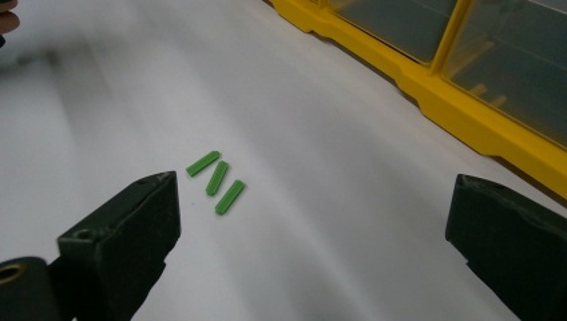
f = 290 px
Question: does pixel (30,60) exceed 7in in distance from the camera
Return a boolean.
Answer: True

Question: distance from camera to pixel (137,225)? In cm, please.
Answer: 6.8cm.

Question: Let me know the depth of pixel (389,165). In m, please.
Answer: 0.194m.

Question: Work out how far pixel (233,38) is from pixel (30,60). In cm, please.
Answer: 22.7cm.

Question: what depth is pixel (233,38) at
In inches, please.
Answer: 11.7in.

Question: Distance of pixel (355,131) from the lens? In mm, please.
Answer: 213mm.

